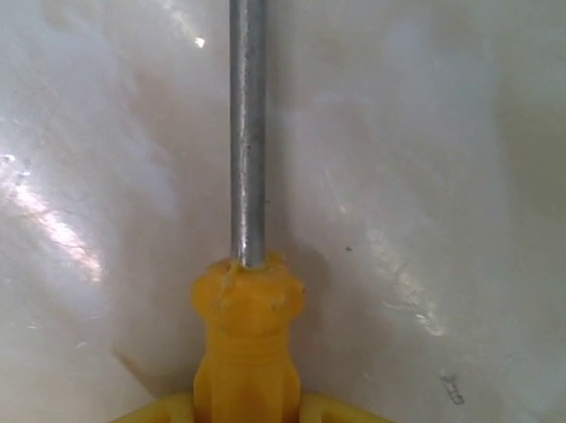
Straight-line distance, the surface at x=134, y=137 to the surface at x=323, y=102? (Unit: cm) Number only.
3.2
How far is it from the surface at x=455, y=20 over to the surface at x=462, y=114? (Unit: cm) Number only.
1.5
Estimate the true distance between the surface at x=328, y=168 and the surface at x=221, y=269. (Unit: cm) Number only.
2.5
